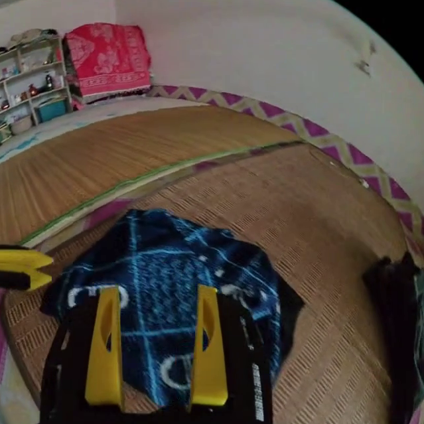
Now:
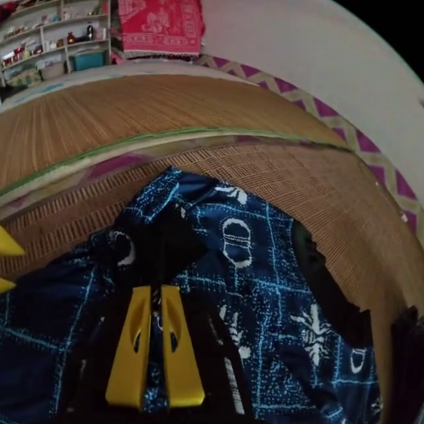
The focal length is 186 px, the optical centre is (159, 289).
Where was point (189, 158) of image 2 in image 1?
[161, 194]
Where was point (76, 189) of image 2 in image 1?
[84, 234]
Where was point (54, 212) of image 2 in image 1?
[71, 253]
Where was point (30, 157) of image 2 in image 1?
[36, 212]
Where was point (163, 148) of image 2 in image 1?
[141, 190]
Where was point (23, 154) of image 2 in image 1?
[27, 210]
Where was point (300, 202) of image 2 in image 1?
[254, 206]
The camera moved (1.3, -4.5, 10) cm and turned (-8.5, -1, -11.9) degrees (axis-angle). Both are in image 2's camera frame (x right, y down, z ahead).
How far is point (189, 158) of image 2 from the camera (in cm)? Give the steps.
Same point in image 1: (161, 194)
Lens distortion: too large to triangulate
Estimated depth ≈ 33.1 cm
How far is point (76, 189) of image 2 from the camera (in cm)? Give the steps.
Same point in image 1: (84, 234)
Lens distortion: too large to triangulate
Estimated depth ≈ 28.5 cm
